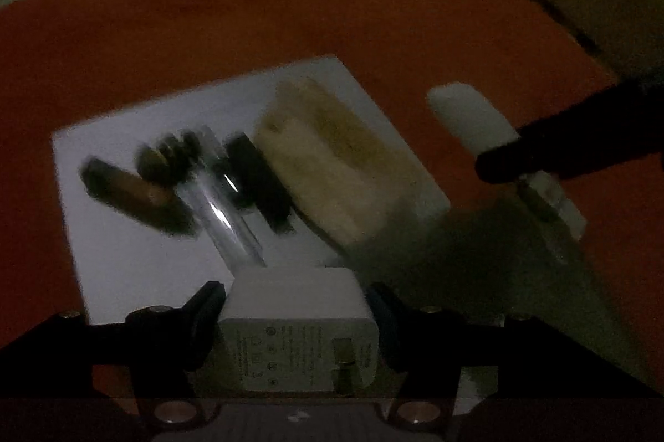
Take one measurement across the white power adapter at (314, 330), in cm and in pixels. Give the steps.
True span ~ 4.4 cm
Opposite edges: (220, 330), (378, 330)
Span in the image = 378 - 220 = 158 px
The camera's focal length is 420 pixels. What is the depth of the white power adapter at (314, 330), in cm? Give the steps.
Depth = focal length * true span / span in the image = 420 * 4.4 / 158 = 11.7 cm
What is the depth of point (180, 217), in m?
0.367
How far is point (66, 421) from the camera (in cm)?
5.3
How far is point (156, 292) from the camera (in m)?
0.330
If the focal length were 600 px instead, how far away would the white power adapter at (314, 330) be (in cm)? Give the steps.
Depth = focal length * true span / span in the image = 600 * 4.4 / 158 = 16.7 cm
